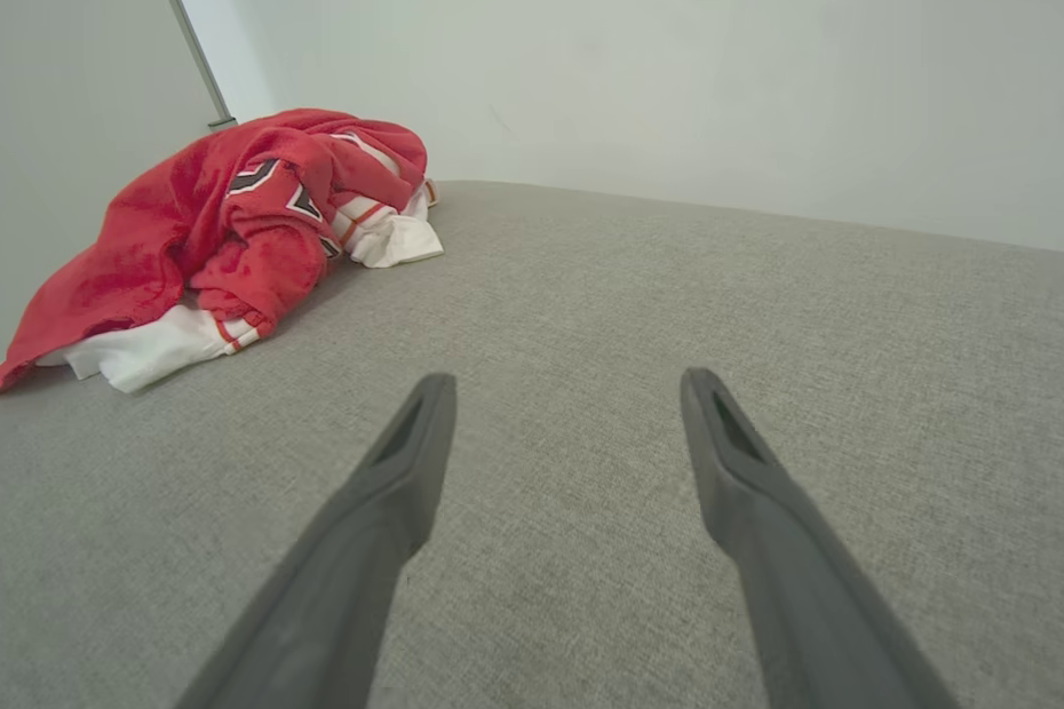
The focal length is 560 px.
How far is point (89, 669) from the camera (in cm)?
16.7
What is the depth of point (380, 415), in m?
0.226
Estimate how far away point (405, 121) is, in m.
0.788
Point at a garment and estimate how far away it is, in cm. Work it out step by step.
Location: (200, 229)
Endpoints: (9, 346), (424, 146)
Apparent size = √((424 - 9)² + (346 - 146)²) = 461 px
Physical size ≈ 28.1 cm
Depth = focal length · physical size / apparent size = 560 · 28.1 / 461 = 34.1 cm
